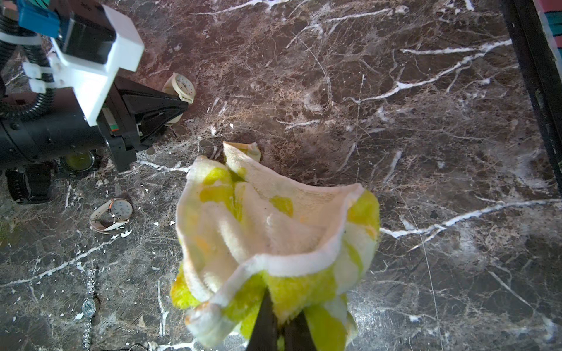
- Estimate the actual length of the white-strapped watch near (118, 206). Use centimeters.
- about 7.6cm
